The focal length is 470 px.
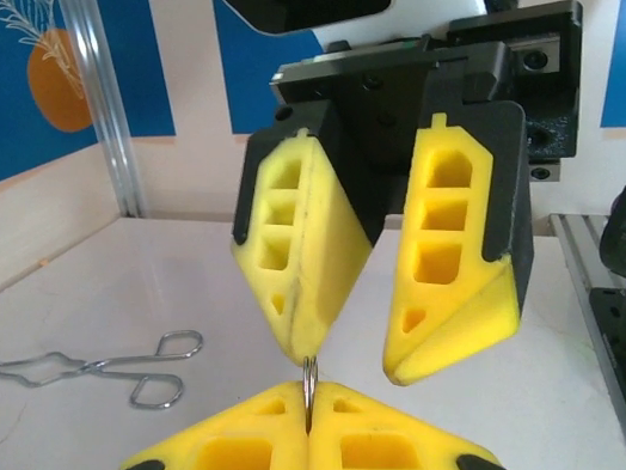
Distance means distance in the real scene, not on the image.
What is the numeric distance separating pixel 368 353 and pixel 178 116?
22.00 inches

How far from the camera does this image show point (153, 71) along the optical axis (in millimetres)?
786

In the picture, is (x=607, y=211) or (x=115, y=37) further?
(x=115, y=37)

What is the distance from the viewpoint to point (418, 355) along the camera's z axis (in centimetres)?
10.8

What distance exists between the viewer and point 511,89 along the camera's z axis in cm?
12.8

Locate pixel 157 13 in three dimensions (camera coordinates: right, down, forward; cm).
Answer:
(-25.0, -35.4, 74.2)

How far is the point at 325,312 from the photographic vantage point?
0.463 feet

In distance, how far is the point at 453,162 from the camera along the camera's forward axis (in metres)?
0.117

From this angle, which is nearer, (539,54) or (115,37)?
(539,54)

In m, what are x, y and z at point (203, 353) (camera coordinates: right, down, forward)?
(-0.109, 0.118, 0.468)

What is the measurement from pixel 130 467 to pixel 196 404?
1.204 feet

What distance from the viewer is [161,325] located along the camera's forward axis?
20.40 inches

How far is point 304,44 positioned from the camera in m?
0.694

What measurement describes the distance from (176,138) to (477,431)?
67.6 cm

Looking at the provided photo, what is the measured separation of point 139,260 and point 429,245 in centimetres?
62.6

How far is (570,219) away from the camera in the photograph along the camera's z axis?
663 millimetres

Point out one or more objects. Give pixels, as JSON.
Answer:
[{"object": "thin wire ring", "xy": [311, 382]}]

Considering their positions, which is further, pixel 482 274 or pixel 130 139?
pixel 130 139
